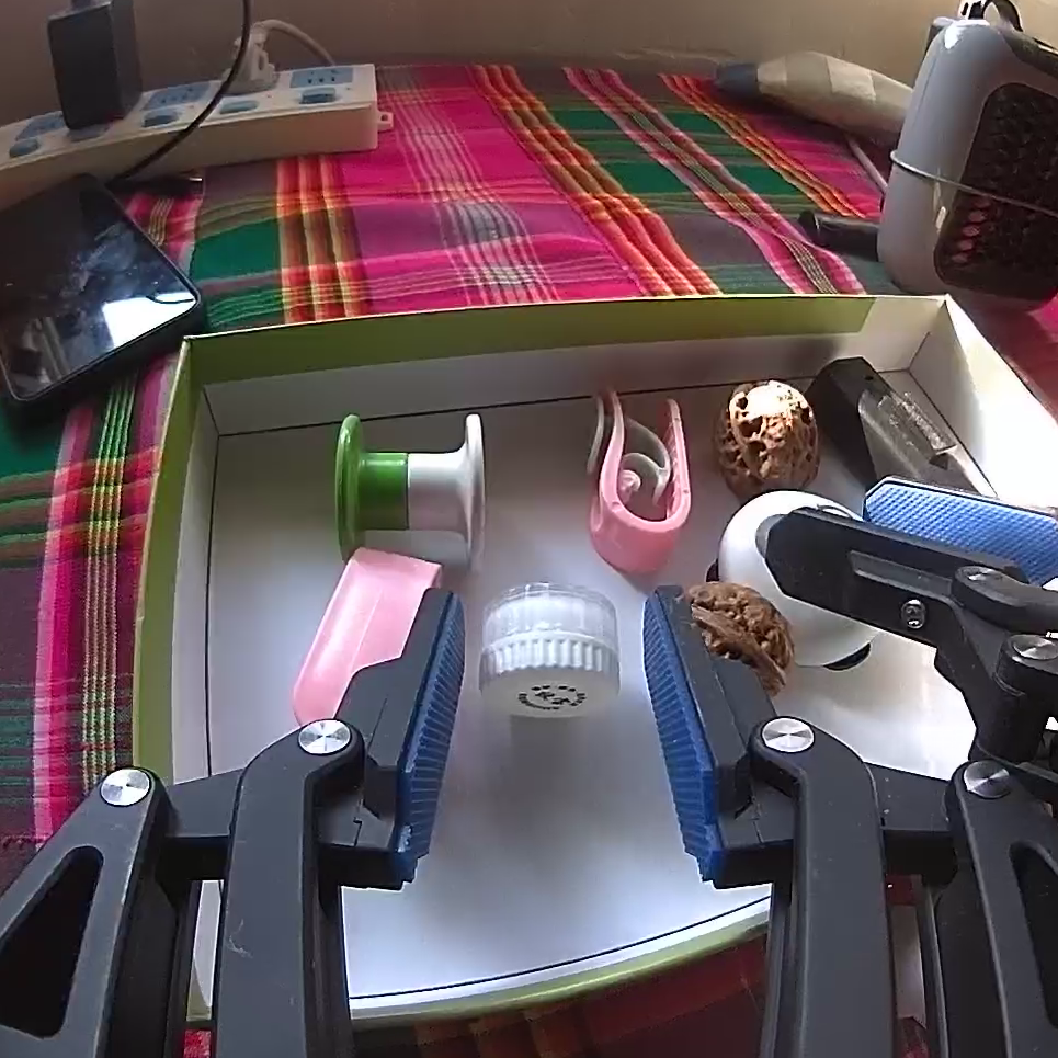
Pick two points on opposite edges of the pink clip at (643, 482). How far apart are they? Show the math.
Physical span ≈ 2.3 cm
Endpoints: (595, 482), (689, 482)
Apparent span = 689 − 595 = 94 px
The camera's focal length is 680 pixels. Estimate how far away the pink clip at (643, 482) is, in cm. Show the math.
Distance from the camera = focal length × physical span ÷ apparent span = 680 × 2.3 ÷ 94 = 16.6 cm
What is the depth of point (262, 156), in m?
0.288
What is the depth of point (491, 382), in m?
0.181
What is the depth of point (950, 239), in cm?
24.4
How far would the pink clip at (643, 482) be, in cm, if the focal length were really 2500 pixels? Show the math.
Distance from the camera = focal length × physical span ÷ apparent span = 2500 × 2.3 ÷ 94 = 61.2 cm
